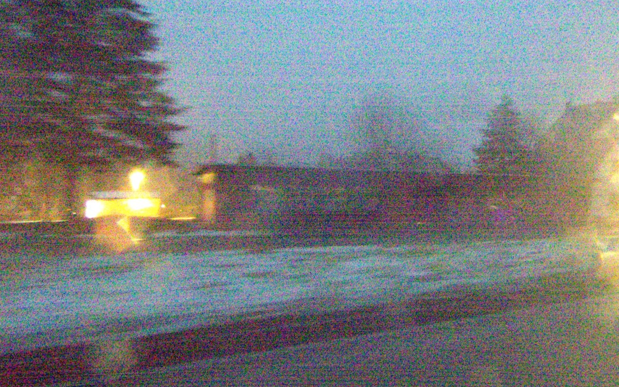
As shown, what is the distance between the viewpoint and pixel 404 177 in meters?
35.9

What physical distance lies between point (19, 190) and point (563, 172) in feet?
202

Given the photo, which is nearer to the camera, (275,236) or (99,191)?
(275,236)

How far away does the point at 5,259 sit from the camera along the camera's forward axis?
12580 millimetres

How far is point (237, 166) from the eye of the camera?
3164 cm

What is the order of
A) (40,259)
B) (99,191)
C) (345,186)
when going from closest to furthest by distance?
(40,259) → (345,186) → (99,191)

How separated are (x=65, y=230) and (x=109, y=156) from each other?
8607 mm

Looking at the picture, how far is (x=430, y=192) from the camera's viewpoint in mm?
39850

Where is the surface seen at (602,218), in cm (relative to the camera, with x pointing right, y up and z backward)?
(2838, -227, -4361)

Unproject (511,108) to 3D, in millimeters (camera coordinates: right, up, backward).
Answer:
(29802, 12069, -67529)

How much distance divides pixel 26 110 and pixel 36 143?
3.37 m

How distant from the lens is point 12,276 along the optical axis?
9384mm

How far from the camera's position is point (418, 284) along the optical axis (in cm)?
772

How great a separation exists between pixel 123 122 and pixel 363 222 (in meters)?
17.7

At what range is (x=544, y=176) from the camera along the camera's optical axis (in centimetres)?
4103

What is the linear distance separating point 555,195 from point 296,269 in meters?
39.3

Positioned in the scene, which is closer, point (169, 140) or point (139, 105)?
point (139, 105)

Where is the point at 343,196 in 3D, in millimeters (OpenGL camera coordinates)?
(2620, -216, -34760)

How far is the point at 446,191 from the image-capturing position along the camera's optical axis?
39.4 m

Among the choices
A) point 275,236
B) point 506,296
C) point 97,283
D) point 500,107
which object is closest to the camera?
point 506,296

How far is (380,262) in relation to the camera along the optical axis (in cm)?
1167

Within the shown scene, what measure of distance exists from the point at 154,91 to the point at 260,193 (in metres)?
12.7
